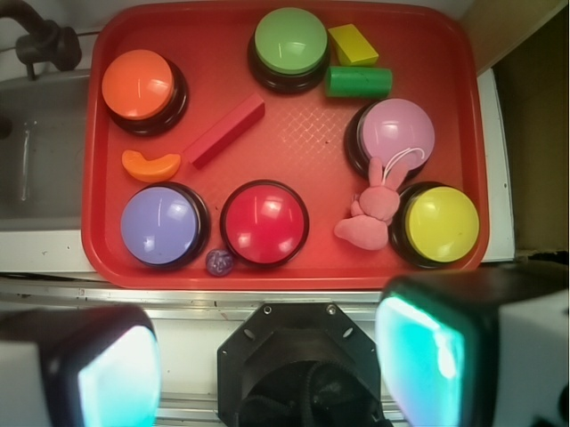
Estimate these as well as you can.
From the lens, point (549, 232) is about 281 millimetres away.
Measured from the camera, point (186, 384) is 285 millimetres away.
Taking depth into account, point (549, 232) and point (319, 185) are 248 millimetres apart.
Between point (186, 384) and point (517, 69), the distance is 504 millimetres.
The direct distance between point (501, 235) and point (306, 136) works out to 244 millimetres.
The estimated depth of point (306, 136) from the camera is 303 millimetres.
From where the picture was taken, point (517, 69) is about 308 millimetres away.
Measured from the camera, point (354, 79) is 281 millimetres away.
